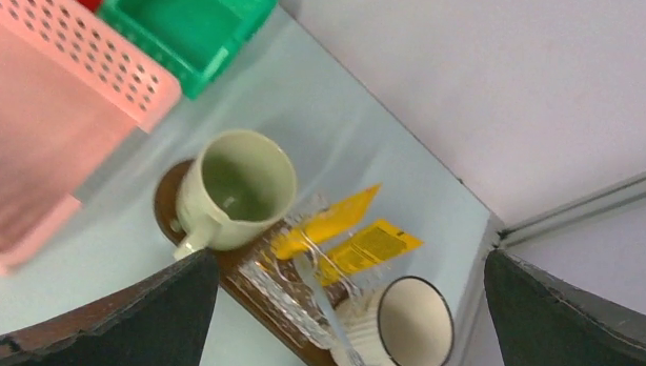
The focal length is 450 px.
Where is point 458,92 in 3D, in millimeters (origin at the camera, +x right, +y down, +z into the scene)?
(192, -128, 637)

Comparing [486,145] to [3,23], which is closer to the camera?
[3,23]

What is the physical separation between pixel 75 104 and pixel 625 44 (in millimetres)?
587

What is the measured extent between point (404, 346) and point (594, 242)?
0.35 meters

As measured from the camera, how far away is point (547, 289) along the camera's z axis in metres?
0.10

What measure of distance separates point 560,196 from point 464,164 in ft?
0.49

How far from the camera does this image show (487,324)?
2.031 ft

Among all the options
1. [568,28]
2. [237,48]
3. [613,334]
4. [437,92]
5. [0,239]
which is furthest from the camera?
[437,92]

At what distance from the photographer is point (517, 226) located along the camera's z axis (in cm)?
73.0

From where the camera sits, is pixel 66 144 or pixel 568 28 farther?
pixel 568 28

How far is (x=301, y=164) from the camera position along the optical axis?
21.65 inches

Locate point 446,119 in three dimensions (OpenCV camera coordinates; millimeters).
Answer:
(186, -95, 674)

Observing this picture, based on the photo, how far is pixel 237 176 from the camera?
43.4cm

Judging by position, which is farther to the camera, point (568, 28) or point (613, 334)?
point (568, 28)

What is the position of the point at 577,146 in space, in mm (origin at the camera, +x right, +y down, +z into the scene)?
(349, -50, 601)

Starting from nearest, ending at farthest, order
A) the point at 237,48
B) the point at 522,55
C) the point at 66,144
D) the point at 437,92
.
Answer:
the point at 66,144, the point at 237,48, the point at 522,55, the point at 437,92

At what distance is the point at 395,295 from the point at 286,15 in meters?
0.43

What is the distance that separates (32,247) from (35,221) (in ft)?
0.30

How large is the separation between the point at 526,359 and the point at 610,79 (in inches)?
21.30

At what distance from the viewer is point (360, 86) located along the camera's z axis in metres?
0.66

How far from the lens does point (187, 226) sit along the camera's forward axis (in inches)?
15.72

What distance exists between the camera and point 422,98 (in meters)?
0.67

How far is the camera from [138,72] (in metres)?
0.43
